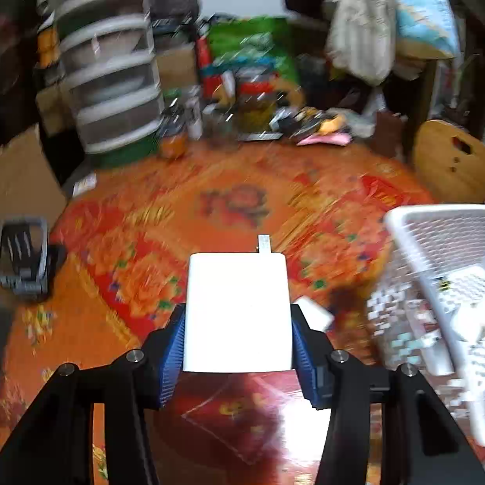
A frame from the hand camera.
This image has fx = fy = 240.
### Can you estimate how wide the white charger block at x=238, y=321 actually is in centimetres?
4.6 centimetres.

